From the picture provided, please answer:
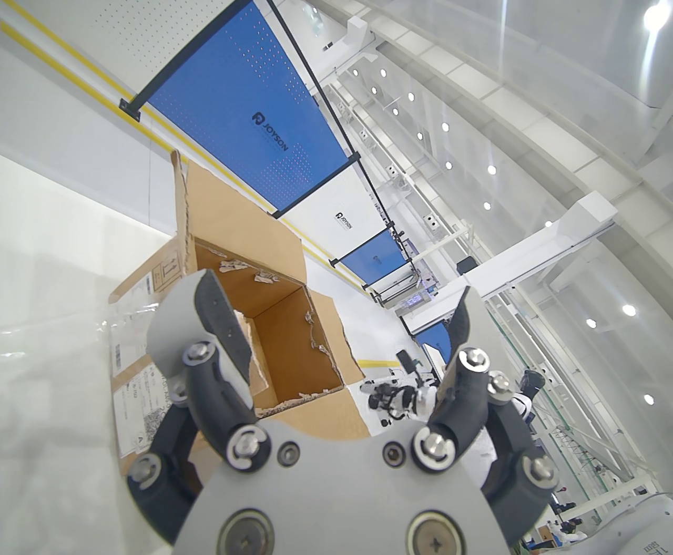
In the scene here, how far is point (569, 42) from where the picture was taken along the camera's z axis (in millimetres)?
5158

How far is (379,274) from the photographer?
4962 millimetres

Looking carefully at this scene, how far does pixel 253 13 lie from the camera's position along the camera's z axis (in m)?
1.418

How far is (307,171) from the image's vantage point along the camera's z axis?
2.488 m

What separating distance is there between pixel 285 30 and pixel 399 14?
10.070m

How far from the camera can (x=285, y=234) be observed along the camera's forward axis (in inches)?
22.12

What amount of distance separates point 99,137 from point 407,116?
9999 millimetres

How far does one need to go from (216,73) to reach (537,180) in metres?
8.766

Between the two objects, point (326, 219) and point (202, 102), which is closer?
point (202, 102)

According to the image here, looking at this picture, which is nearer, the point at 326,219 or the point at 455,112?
the point at 326,219

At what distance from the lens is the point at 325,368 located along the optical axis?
1.613 ft

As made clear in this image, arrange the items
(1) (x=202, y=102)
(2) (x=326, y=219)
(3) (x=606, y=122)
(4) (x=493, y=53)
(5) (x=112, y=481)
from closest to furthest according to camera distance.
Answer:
(5) (x=112, y=481), (1) (x=202, y=102), (2) (x=326, y=219), (3) (x=606, y=122), (4) (x=493, y=53)

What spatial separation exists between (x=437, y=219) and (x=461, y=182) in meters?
1.785

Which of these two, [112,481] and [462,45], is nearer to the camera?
[112,481]

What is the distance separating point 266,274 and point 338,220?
285.9cm

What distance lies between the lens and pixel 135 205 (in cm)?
122.6

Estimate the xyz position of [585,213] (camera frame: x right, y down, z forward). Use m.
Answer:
(5.581, -1.480, 5.452)

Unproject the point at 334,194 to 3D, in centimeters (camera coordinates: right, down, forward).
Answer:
(-10.0, -94.9, 286.1)

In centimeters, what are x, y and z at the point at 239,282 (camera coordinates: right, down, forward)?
(-19.2, 1.0, 46.4)

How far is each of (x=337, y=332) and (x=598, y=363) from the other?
10.775 metres

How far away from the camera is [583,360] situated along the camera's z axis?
7491mm

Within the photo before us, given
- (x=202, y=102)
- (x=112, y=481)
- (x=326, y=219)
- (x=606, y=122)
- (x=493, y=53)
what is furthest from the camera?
(x=493, y=53)

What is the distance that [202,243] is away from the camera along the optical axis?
35.1 centimetres
